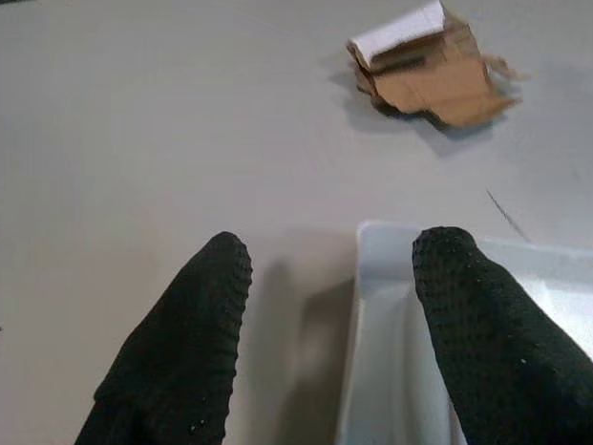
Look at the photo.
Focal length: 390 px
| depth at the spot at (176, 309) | 6.9 centimeters |
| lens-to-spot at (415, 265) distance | 10.2 centimeters |
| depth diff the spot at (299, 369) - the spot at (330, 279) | -2.2 centimeters |
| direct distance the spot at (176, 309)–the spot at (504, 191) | 17.7 centimeters |
